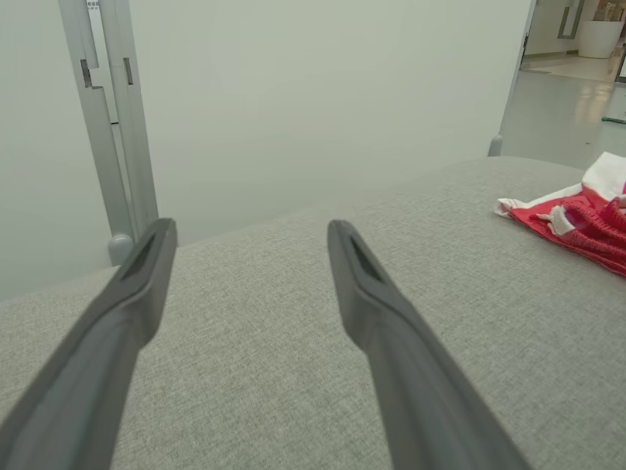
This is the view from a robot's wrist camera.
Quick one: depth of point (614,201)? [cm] 33.9cm
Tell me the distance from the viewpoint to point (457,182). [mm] 466mm
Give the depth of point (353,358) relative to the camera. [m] 0.214m
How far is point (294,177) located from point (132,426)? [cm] 57.6cm
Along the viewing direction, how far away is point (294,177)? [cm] 70.4cm
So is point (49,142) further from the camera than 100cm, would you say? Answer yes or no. No
